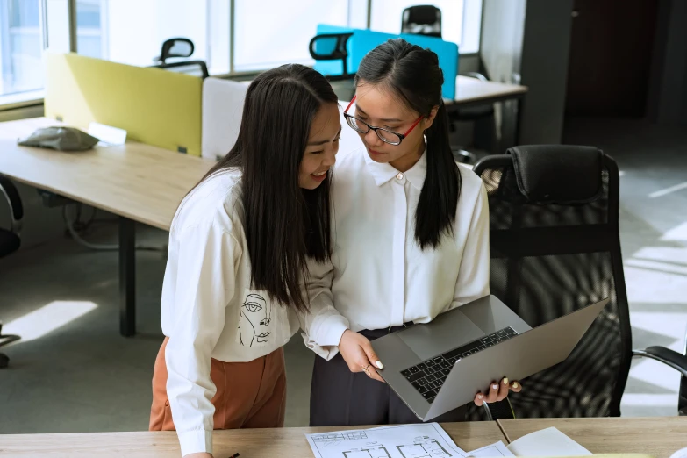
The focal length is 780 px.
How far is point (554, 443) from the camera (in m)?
1.445
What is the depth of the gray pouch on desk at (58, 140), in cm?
367.2
